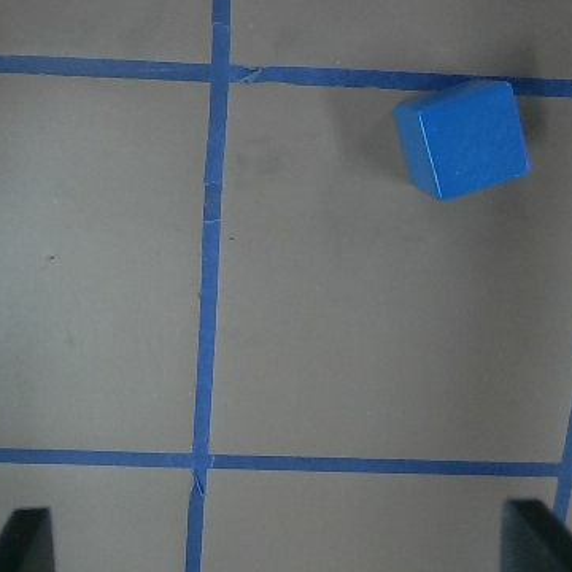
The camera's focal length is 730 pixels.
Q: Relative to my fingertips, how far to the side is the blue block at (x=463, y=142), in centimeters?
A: In the left-right direction, the blue block at (x=463, y=142) is displaced from the claw by 11.2 centimeters right.
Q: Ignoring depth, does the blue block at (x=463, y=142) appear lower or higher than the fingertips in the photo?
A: In the photo, the blue block at (x=463, y=142) appears higher than the fingertips.
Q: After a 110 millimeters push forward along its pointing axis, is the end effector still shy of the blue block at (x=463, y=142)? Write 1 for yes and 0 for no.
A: 1
